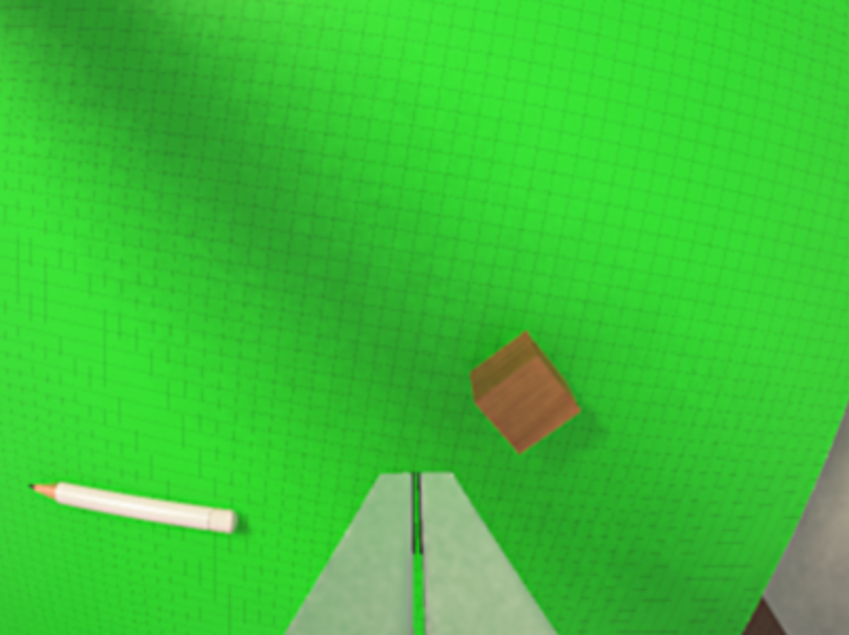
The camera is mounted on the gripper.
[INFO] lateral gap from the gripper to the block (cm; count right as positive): +4.5
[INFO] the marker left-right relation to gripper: left
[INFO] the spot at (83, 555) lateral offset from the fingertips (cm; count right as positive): -20.1
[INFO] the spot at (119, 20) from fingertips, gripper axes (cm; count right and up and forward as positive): (-13.5, +13.8, +14.7)
